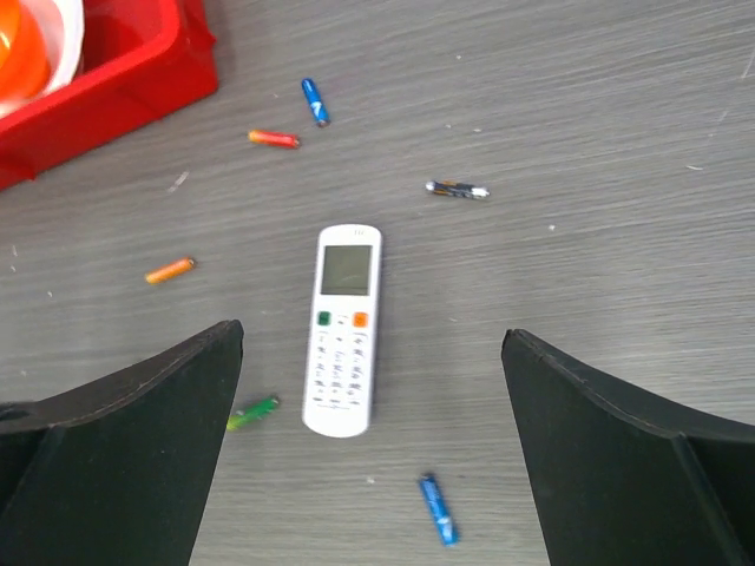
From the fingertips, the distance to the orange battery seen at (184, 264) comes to 0.271 metres.
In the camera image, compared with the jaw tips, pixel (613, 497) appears lower.
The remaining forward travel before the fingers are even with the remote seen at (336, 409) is 0.049 metres.
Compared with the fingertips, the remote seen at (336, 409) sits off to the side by 0.025 metres left.
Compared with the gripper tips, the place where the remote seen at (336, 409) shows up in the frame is lower.
